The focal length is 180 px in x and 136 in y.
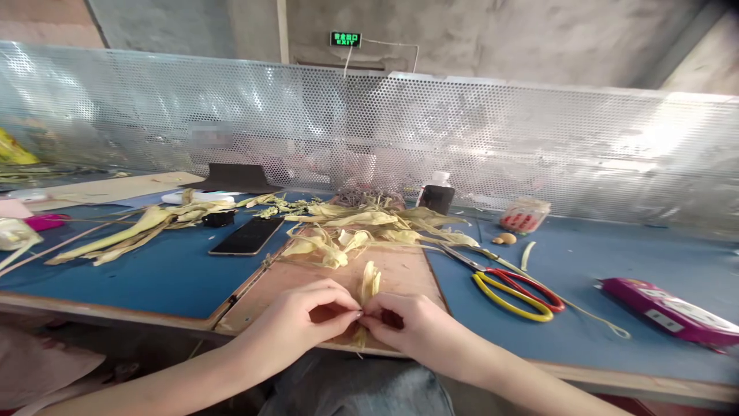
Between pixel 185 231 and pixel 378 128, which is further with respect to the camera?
pixel 378 128

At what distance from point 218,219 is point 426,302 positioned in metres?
0.425

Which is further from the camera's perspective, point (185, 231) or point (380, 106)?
point (380, 106)

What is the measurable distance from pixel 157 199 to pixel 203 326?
513 millimetres

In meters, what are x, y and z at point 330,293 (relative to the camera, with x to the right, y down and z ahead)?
(-0.031, 0.109, 0.184)

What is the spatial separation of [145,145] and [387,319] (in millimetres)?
1284

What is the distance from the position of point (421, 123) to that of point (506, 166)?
343 millimetres

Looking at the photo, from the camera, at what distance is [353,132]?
614 mm

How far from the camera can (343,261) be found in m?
0.304

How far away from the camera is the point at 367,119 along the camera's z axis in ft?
1.935

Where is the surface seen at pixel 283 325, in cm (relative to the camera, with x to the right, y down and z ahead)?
(-6.5, 12.5, 15.2)

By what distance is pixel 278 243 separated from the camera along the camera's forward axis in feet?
1.147

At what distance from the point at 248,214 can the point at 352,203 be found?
0.293 meters

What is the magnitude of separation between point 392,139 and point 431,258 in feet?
1.673

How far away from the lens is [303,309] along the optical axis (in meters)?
0.166

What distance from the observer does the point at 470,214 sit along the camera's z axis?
0.623 metres

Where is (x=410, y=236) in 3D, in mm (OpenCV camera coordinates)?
(103, 72, 396)

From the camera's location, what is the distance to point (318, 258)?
1.052 ft

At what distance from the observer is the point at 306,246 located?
1.058ft

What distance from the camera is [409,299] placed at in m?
0.181
